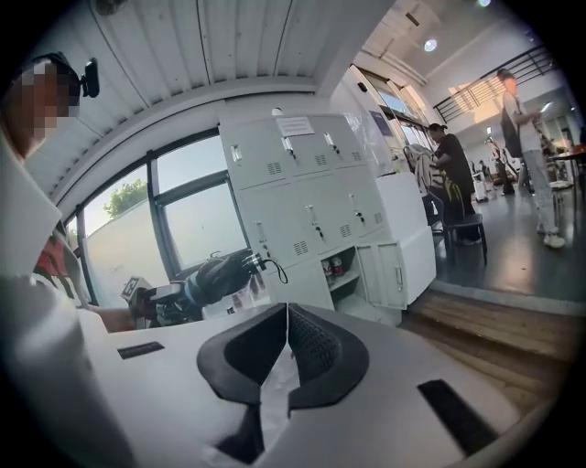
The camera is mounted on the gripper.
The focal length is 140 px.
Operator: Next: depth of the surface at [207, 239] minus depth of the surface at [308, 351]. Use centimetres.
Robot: 116.5
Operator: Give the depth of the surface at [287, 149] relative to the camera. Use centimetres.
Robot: 72.3
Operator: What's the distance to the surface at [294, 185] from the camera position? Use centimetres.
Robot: 72.2
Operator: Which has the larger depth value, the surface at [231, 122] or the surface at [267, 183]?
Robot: surface at [231, 122]
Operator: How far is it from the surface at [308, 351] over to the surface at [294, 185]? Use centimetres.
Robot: 73.3
